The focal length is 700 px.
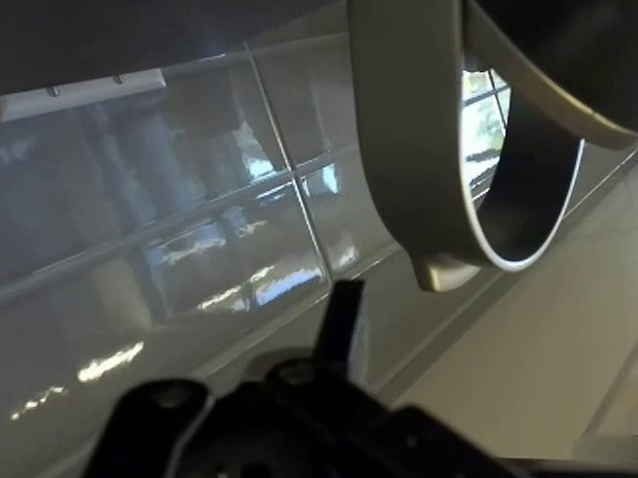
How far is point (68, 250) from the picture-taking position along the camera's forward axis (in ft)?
1.487

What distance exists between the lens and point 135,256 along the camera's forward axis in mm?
486

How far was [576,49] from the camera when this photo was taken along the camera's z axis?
168 millimetres

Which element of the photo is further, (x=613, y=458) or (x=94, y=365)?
(x=94, y=365)

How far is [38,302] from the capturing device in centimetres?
43.6

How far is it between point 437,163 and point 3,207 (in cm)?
31.7

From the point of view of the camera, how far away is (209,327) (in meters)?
0.527

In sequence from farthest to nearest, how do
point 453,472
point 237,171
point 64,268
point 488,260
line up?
point 237,171
point 64,268
point 488,260
point 453,472

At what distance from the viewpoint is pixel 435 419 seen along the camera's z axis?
0.096m

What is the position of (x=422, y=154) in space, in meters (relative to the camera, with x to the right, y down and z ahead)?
(0.028, -0.023, 0.188)

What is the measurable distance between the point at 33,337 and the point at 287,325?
0.207 meters

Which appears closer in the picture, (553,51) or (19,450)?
(553,51)

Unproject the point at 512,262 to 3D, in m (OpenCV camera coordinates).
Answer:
(0.064, 0.008, 0.228)

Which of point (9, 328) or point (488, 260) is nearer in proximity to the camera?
point (488, 260)

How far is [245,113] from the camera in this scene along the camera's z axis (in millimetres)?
573

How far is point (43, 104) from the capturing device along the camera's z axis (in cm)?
44.4

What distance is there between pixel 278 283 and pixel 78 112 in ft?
0.661

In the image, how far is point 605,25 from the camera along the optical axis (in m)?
0.162

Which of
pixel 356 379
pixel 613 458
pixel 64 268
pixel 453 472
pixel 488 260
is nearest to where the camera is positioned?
pixel 453 472

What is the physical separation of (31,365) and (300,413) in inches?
14.24

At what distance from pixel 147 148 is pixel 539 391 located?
1.126ft

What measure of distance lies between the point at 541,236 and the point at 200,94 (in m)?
0.349

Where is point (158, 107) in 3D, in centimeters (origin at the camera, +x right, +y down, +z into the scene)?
(-11.0, -9.2, 51.0)
